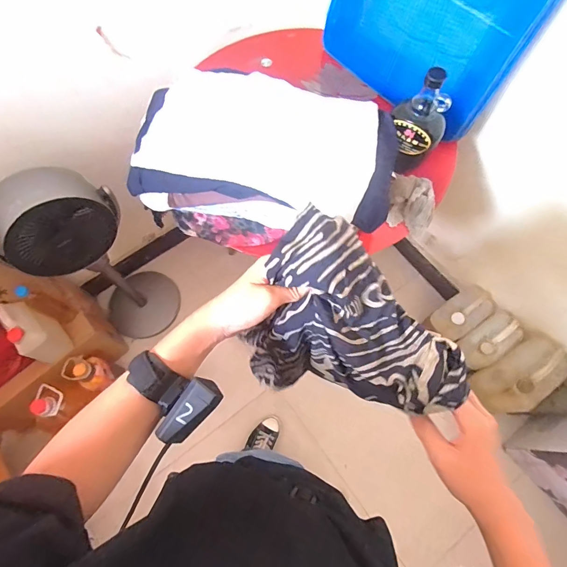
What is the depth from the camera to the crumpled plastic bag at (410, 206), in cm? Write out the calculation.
Edge pixels: (413, 175), (413, 235)
Real size across the line of sight ≈ 14.2 cm
Size in the image = 235 − 175 = 60 px
Focal length ≈ 370 px
Depth = focal length × real size ÷ size in the image = 370 × 14.2 ÷ 60 = 87.6 cm
